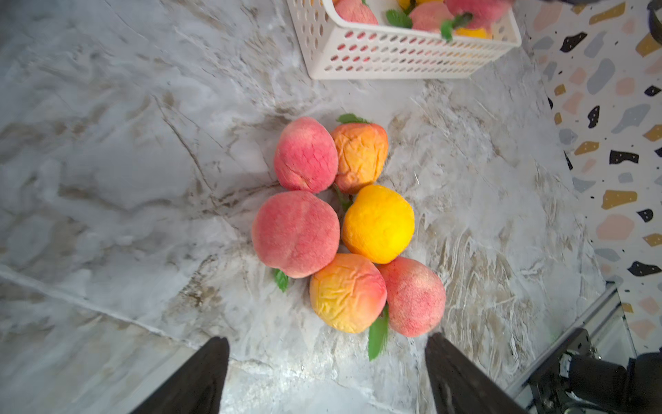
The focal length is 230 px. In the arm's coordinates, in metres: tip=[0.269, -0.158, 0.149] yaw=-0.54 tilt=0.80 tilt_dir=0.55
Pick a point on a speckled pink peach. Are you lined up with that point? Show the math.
Speckled pink peach: at (307, 154)
Going straight down, the gripper lands at: (263, 305)
Gap right in the picture ≈ 0.018 m
Gap up in the picture ≈ 0.117 m
Picture right, in the arm's axes = (cos(yaw), sin(yaw)) = (cos(-0.54), sin(-0.54)) = (0.858, -0.514)
Picture up, in the arm's axes = (-sin(yaw), cos(yaw)) = (0.514, 0.858)
Move = gap right × picture right + gap up × picture up = 0.018 × (0.858, -0.514) + 0.117 × (0.514, 0.858) = (0.076, 0.091) m
Target = tip + move = (0.269, -0.158) + (0.076, 0.091) = (0.345, -0.067) m
Distance to move = √(0.076² + 0.091²) = 0.119 m
Lined up (within 0.02 m)? 0.119 ≥ 0.02, so no
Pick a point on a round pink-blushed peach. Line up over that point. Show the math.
Round pink-blushed peach: at (295, 232)
Going straight down, the gripper lands at: (263, 305)
Gap right in the picture ≈ 0.008 m
Gap up in the picture ≈ 0.055 m
Picture right, in the arm's axes = (cos(yaw), sin(yaw)) = (cos(-0.54), sin(-0.54)) = (0.858, -0.514)
Picture up, in the arm's axes = (-sin(yaw), cos(yaw)) = (0.514, 0.858)
Move = gap right × picture right + gap up × picture up = 0.008 × (0.858, -0.514) + 0.055 × (0.514, 0.858) = (0.035, 0.043) m
Target = tip + move = (0.269, -0.158) + (0.035, 0.043) = (0.304, -0.115) m
Distance to move = √(0.035² + 0.043²) = 0.055 m
Lined up before moving (within 0.02 m)? 0.055 ≥ 0.02, so no
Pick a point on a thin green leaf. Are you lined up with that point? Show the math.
Thin green leaf: at (398, 19)
Going straight down, the gripper lands at: (263, 305)
Gap right in the picture ≈ 0.160 m
Gap up in the picture ≈ 0.350 m
Picture right, in the arm's axes = (cos(yaw), sin(yaw)) = (cos(-0.54), sin(-0.54)) = (0.858, -0.514)
Picture up, in the arm's axes = (-sin(yaw), cos(yaw)) = (0.514, 0.858)
Move = gap right × picture right + gap up × picture up = 0.160 × (0.858, -0.514) + 0.350 × (0.514, 0.858) = (0.317, 0.218) m
Target = tip + move = (0.269, -0.158) + (0.317, 0.218) = (0.586, 0.060) m
Distance to move = √(0.317² + 0.218²) = 0.385 m
Lined up (within 0.02 m)? 0.385 ≥ 0.02, so no
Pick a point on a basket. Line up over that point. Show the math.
Basket: at (348, 50)
Going straight down, the gripper lands at: (263, 305)
Gap right in the picture ≈ 0.061 m
Gap up in the picture ≈ 0.236 m
Picture right, in the arm's axes = (cos(yaw), sin(yaw)) = (cos(-0.54), sin(-0.54)) = (0.858, -0.514)
Picture up, in the arm's axes = (-sin(yaw), cos(yaw)) = (0.514, 0.858)
Move = gap right × picture right + gap up × picture up = 0.061 × (0.858, -0.514) + 0.236 × (0.514, 0.858) = (0.174, 0.171) m
Target = tip + move = (0.269, -0.158) + (0.174, 0.171) = (0.443, 0.013) m
Distance to move = √(0.174² + 0.171²) = 0.244 m
Lined up before moving (within 0.02 m)? 0.244 ≥ 0.02, so no
